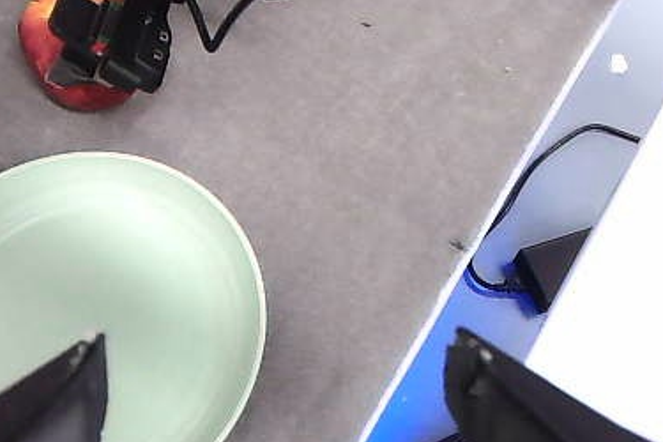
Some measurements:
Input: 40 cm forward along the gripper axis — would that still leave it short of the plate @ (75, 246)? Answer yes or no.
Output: no
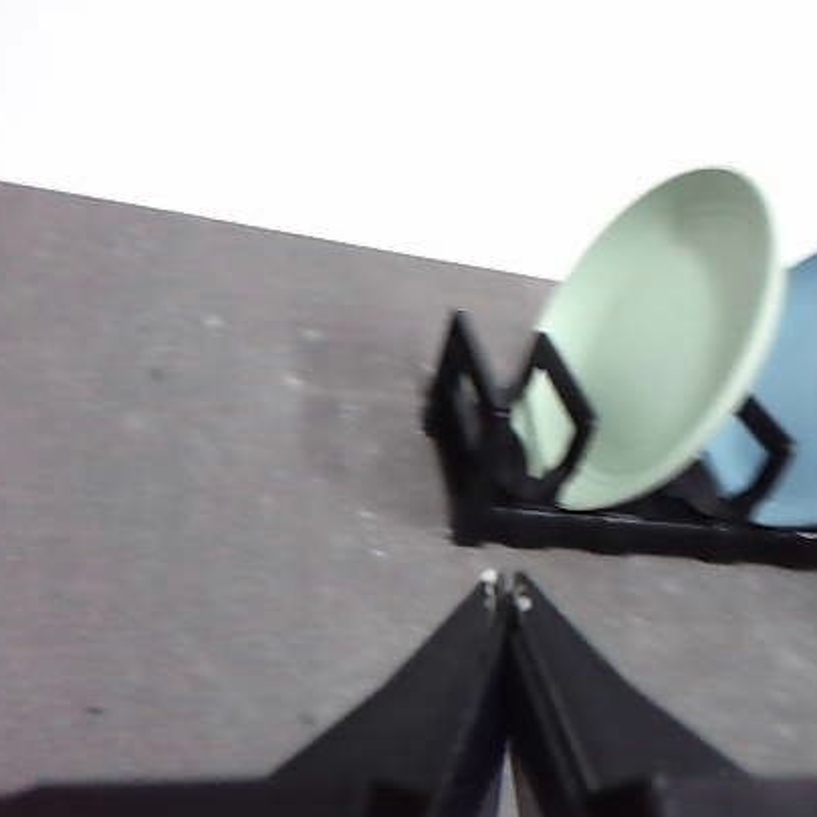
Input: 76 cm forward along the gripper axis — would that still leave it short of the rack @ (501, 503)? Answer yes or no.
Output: no
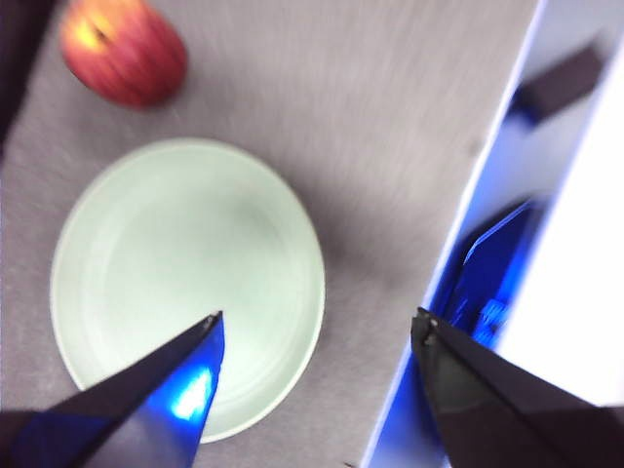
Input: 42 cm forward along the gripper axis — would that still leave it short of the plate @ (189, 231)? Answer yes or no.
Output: no
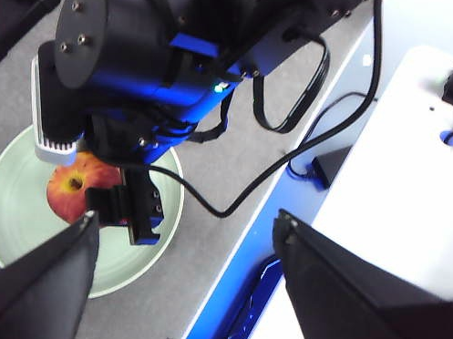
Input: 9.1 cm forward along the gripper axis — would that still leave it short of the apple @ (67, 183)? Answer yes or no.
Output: yes
